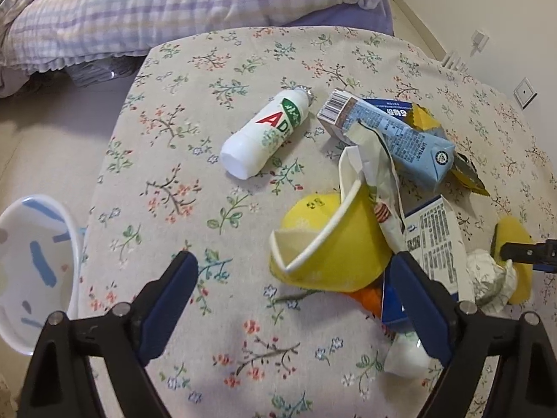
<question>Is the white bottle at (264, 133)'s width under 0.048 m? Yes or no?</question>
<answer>yes</answer>
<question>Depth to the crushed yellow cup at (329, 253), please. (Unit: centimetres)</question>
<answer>The depth is 12.2 cm.</answer>
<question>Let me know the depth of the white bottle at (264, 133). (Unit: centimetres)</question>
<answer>Depth: 20.9 cm.</answer>
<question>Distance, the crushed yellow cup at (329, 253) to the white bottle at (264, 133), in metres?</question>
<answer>Straight line: 0.123 m.</answer>
